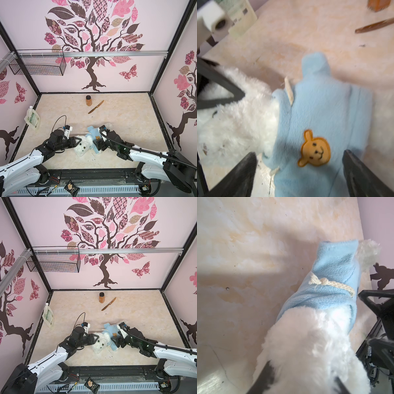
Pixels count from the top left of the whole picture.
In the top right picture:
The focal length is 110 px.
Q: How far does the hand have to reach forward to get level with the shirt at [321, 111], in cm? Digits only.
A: 3.8
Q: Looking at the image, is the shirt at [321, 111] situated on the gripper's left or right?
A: right
